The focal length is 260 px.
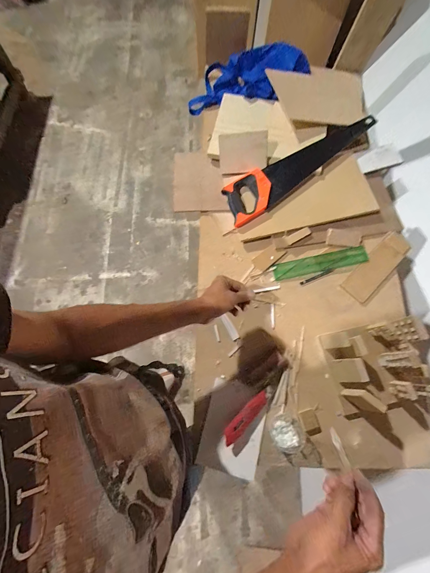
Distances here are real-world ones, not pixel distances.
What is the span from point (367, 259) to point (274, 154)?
37.3 cm

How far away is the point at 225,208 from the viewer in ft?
2.317

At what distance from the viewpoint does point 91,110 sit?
169.9cm

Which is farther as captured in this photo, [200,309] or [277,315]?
[277,315]

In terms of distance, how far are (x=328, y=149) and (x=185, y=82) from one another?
127.9cm

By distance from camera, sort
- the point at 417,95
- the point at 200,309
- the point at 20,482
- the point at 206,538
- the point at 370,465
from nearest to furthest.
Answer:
the point at 20,482, the point at 200,309, the point at 370,465, the point at 417,95, the point at 206,538

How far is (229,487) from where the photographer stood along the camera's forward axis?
1.213 metres

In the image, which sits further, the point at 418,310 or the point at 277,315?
the point at 418,310

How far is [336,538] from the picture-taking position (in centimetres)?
29.2

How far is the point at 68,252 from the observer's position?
5.050 ft

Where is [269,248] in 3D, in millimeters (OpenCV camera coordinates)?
(144, -101, 687)

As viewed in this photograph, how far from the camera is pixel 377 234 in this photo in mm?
697

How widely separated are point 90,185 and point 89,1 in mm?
947

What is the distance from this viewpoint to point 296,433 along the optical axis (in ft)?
1.877

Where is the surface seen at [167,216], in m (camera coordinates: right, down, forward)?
(-0.289, -0.430, 1.585)

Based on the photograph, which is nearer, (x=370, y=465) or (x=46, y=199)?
(x=370, y=465)

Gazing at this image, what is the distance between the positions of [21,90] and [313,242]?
176.3cm

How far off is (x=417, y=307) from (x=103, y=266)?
5.012ft

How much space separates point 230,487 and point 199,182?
133.0 cm

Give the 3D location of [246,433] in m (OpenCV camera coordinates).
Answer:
(0.068, 0.322, 0.566)

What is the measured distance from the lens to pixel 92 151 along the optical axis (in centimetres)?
162.1

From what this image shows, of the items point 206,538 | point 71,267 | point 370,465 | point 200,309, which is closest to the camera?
point 200,309

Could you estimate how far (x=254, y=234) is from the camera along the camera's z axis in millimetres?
687
